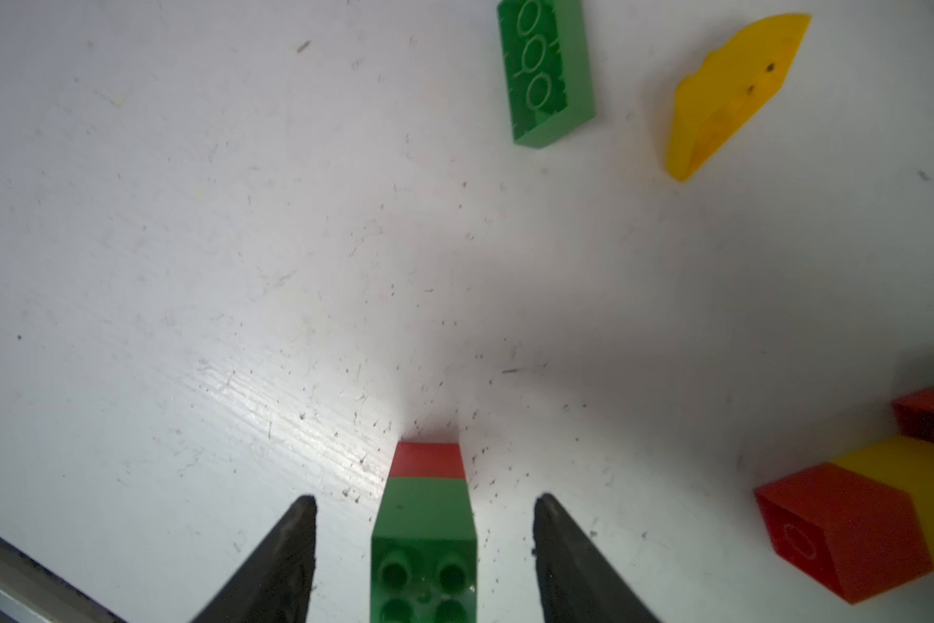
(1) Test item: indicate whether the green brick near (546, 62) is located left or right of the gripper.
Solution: Right
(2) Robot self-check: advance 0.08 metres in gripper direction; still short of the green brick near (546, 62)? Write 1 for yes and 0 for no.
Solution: 1
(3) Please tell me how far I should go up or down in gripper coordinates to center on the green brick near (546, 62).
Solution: 0.110 metres up
